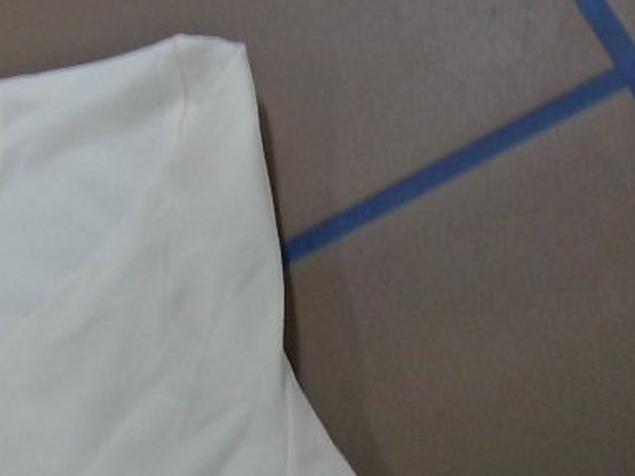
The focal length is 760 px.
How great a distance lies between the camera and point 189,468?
281 millimetres

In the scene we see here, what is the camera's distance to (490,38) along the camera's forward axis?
1.046 ft

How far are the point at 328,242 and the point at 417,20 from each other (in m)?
0.10

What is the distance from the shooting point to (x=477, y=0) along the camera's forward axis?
0.33 meters

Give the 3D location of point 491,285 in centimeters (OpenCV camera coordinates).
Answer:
(6.5, 1.8, 28.4)

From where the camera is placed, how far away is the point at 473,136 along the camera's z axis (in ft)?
1.01

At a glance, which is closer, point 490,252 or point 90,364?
point 490,252

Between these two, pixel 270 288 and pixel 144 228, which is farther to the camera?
pixel 144 228

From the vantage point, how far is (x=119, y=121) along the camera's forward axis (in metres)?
0.36

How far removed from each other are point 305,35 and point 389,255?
0.11 metres

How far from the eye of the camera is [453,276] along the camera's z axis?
0.29m

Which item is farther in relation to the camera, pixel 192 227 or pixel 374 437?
pixel 192 227

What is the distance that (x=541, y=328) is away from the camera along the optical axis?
10.77 inches

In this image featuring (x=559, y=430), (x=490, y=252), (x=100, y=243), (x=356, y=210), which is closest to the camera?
(x=559, y=430)

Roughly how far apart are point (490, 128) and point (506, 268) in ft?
0.19

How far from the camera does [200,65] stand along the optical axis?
13.79 inches

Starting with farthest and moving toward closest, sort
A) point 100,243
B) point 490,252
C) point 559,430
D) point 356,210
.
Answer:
point 100,243
point 356,210
point 490,252
point 559,430

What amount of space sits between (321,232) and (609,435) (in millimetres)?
134

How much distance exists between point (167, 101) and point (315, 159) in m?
0.08

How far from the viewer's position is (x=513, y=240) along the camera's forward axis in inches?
11.32

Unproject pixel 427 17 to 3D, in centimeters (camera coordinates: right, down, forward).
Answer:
(4.7, -9.3, 33.2)

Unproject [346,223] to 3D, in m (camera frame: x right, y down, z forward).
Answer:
(0.012, -0.006, 0.312)

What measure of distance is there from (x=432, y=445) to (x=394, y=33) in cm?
17.4
